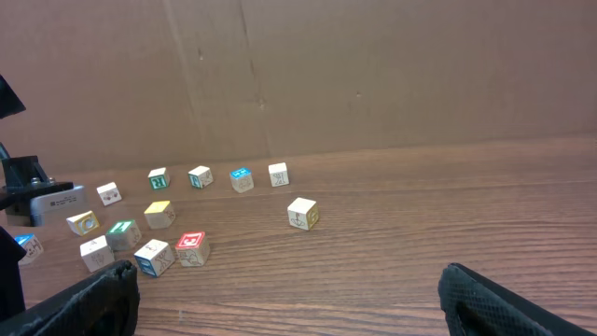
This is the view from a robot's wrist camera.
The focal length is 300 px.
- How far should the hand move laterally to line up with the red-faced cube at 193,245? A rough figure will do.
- left: 13cm
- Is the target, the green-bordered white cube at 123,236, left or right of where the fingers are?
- left
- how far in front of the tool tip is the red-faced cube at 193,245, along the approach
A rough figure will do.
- about 22cm
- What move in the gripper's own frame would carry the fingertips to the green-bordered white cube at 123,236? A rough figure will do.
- left: 24cm, down: 19cm, forward: 27cm
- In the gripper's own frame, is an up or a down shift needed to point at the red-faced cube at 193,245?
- down
